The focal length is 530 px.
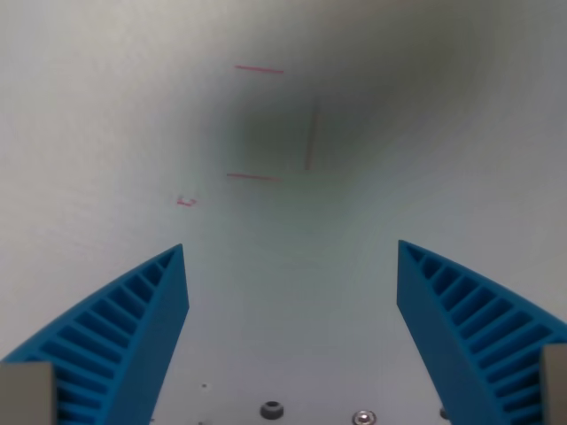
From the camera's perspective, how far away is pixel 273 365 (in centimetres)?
39.1

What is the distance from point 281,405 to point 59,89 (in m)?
0.266

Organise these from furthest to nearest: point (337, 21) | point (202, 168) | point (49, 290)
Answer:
point (49, 290) → point (202, 168) → point (337, 21)

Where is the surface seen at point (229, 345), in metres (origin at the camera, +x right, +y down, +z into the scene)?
(-0.040, 0.091, 0.384)

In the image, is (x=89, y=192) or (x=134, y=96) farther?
(x=89, y=192)

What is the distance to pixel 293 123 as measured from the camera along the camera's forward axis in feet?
1.067

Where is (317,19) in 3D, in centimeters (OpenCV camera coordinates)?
(1.8, -11.2, 30.4)

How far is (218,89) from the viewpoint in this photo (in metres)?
0.318

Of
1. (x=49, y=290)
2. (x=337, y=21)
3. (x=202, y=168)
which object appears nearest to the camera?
(x=337, y=21)

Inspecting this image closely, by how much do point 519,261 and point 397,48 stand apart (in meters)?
0.166

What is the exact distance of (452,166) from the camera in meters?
0.337

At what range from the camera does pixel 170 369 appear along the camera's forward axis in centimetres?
38.9

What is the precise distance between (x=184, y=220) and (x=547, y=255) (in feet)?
0.795

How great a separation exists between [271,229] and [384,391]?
0.157 m

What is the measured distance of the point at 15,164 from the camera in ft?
1.093

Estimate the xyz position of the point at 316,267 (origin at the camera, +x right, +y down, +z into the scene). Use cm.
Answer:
(2.0, 3.4, 36.2)

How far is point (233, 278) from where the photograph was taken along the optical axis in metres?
0.363

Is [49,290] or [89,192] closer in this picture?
[89,192]

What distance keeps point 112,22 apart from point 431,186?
21.4cm

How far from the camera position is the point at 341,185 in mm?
340

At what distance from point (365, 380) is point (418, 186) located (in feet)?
0.504

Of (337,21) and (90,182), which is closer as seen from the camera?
(337,21)

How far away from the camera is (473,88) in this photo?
319 millimetres
